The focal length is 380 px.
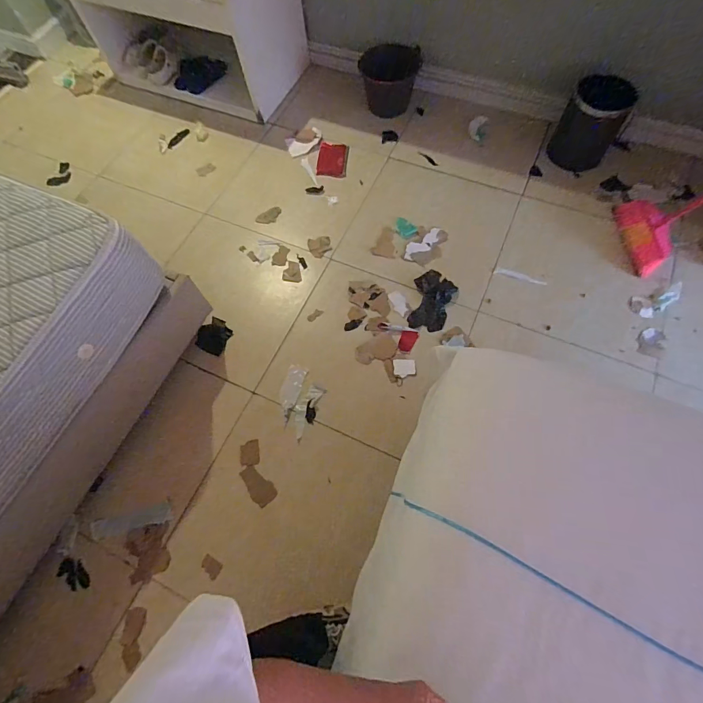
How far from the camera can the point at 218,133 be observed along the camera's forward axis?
4.425 ft

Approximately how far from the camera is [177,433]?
3.387 ft

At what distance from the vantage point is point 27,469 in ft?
2.535

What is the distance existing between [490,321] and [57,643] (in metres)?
1.319

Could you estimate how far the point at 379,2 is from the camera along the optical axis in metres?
1.158

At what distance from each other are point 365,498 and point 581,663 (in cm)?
57.1

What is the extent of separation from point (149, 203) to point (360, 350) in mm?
868

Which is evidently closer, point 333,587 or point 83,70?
point 333,587

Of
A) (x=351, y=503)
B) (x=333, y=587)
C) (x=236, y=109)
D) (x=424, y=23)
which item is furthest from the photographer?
(x=236, y=109)

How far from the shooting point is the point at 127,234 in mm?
799

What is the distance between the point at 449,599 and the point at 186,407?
32.26 inches

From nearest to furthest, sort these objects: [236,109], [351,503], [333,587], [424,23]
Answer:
[333,587]
[351,503]
[424,23]
[236,109]

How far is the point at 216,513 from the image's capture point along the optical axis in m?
0.984

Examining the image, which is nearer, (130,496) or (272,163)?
(130,496)

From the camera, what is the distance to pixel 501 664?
19.61 inches

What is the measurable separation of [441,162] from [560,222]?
433 millimetres

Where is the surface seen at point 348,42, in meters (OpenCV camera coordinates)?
(-0.010, -1.006, 1.234)

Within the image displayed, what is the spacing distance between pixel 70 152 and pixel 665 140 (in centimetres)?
182.7

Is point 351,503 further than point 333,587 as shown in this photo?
Yes

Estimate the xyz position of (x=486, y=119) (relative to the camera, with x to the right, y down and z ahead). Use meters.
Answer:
(0.438, -0.753, 1.228)

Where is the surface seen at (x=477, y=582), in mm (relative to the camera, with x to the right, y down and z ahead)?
(182, 331, 543)

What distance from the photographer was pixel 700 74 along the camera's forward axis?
2.991ft

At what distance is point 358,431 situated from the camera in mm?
1067
